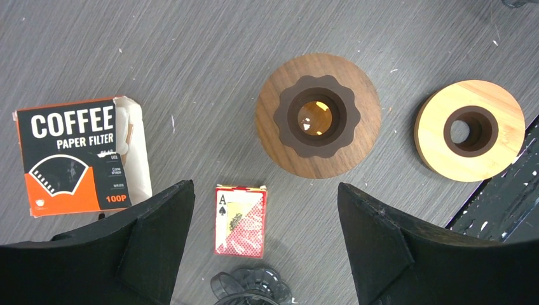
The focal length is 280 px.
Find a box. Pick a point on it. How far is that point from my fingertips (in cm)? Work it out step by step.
Where the fingertips would meet: pixel (264, 187), depth ≈ 14.9 cm
Box: pixel (81, 136), depth ≈ 32.6 cm
Forward = object depth - fingertip depth = 32.6 - 14.9 = 17.7 cm
Right of the fingertips ≈ -22.2 cm
Down from the fingertips ≈ -3.9 cm
Distance = √(forward² + right² + down²) = √(17.7² + (-22.2)² + (-3.9)²) = 28.7 cm
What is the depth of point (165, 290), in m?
0.110
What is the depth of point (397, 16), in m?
0.341
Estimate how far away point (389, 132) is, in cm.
35.3
